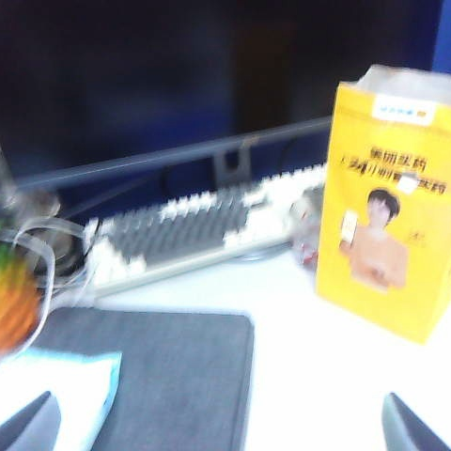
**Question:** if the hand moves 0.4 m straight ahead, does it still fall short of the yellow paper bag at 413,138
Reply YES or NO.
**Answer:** NO

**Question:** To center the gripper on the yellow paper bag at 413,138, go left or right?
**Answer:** right

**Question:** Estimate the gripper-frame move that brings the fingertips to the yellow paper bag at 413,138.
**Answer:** right 0.150 m / down 0.042 m / forward 0.325 m

